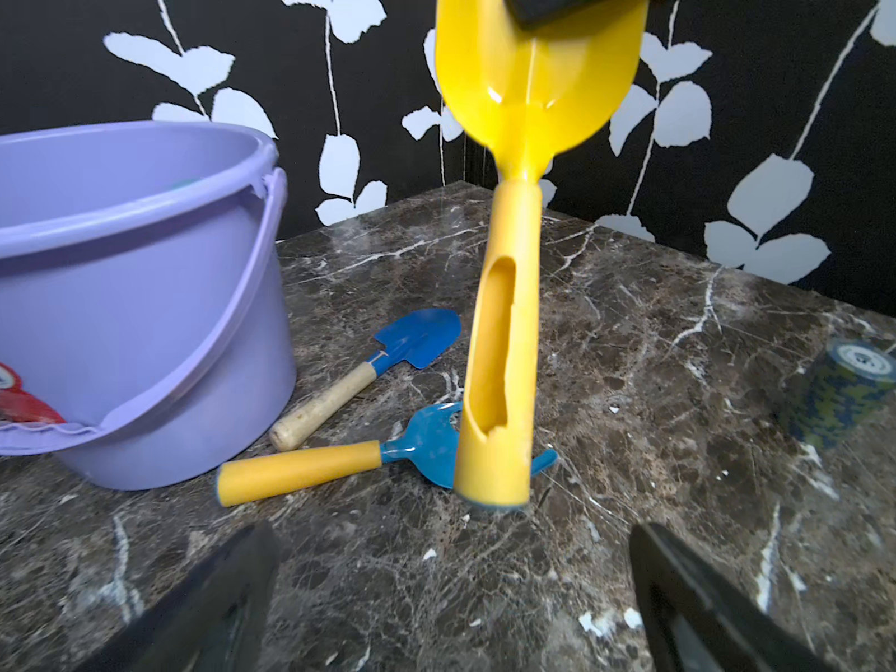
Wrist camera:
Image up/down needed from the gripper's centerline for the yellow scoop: up
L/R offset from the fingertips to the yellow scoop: right by 2.9 cm
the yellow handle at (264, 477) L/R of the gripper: left
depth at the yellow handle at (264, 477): 23.8 cm
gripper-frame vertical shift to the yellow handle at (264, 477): down by 9.9 cm
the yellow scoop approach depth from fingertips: 9.1 cm
